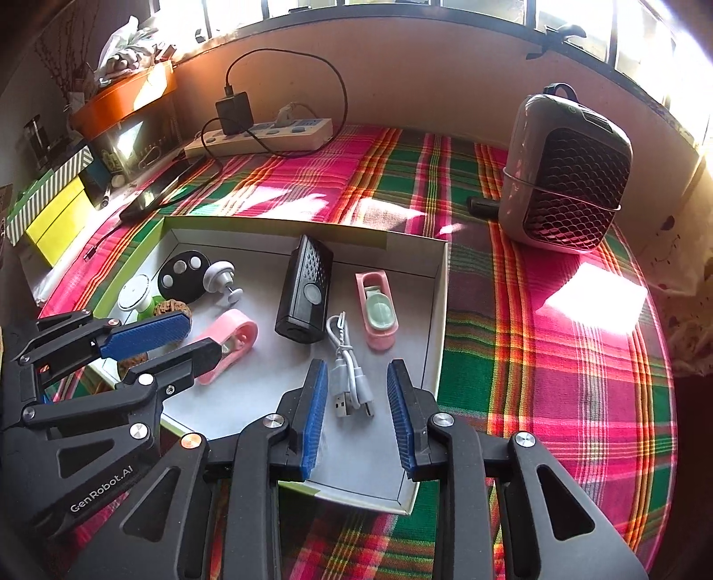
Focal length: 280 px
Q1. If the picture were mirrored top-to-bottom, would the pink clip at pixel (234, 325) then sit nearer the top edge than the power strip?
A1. Yes

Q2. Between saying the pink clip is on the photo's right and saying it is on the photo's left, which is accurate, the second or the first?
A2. The second

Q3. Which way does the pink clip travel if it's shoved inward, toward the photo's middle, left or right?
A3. Right

